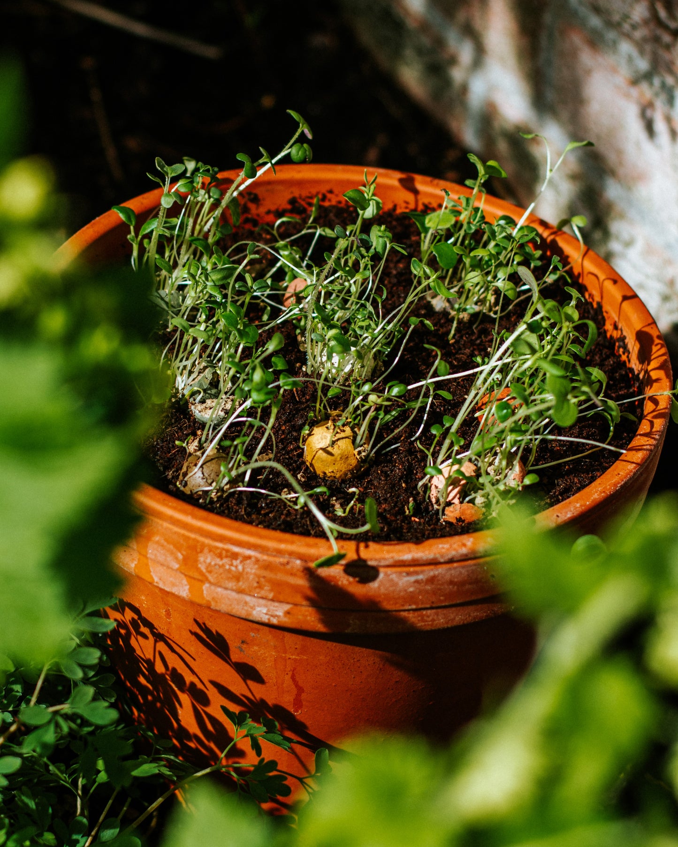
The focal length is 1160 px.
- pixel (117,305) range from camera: 28.1 cm
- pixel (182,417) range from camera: 46.7 cm
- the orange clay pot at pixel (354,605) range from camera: 38.5 cm
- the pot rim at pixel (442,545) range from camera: 38.8 cm
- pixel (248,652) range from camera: 41.4 cm
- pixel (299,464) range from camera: 44.8 cm
